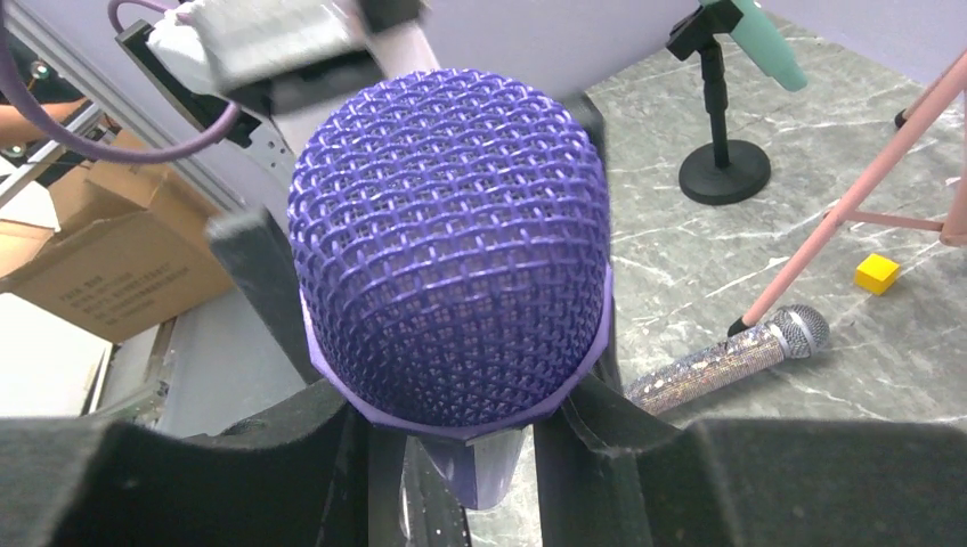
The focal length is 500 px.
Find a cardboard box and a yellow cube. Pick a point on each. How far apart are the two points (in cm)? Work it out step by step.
Cardboard box: pixel (115, 272), depth ≈ 90.8 cm
Yellow cube: pixel (877, 270), depth ≈ 47.0 cm
Gap across the image ≈ 106.8 cm
Depth gap = 90.8 - 47.0 = 43.8 cm
Total distance = √(gap across the image² + depth gap²) = √(106.8² + 43.8²) = 115.4 cm
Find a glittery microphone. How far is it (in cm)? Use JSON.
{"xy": [790, 336], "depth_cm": 44.9}
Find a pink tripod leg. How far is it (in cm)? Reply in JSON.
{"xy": [904, 139], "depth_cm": 35.1}
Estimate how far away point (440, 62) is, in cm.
85.0
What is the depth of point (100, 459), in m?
0.03
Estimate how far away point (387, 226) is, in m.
0.07
